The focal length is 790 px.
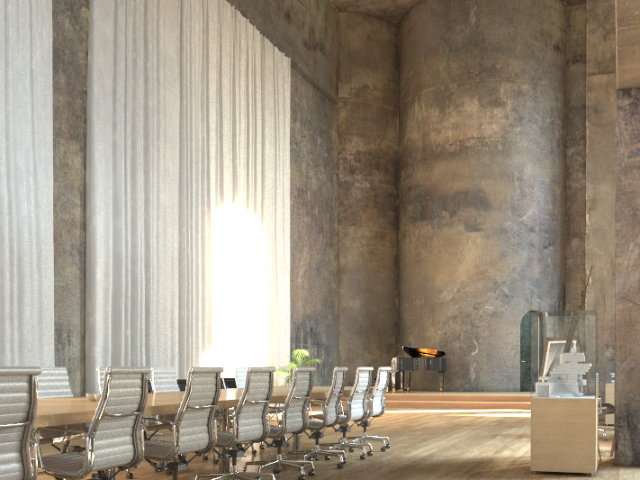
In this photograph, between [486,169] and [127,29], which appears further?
[486,169]

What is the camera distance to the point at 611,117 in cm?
1508

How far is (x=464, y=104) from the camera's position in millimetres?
22896

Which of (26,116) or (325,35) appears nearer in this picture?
(26,116)

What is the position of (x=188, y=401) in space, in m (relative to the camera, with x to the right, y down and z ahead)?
(-0.88, 1.07, 5.24)

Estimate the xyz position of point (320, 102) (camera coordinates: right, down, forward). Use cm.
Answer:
(5, -377, 2318)

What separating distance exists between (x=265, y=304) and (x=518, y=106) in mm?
9561

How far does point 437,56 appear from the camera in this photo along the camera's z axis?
23562 mm

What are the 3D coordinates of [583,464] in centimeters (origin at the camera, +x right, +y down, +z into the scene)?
(244, 205, 699)

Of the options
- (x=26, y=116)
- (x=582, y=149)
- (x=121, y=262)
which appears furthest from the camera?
(x=582, y=149)

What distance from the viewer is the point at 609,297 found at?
14548 mm

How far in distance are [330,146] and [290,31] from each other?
3.61 m

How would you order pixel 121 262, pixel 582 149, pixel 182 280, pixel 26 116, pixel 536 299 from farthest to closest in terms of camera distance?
pixel 582 149, pixel 536 299, pixel 182 280, pixel 121 262, pixel 26 116

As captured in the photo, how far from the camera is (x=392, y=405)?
19.8 m

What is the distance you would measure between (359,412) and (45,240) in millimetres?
5631

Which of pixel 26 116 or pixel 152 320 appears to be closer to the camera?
pixel 26 116

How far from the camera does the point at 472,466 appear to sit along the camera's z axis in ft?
25.6

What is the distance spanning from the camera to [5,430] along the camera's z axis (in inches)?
149

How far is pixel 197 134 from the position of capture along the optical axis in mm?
16145

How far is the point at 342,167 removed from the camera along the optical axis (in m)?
24.3

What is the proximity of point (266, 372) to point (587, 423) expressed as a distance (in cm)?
304

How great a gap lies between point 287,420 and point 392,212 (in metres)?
18.2

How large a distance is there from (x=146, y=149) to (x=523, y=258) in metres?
11.7
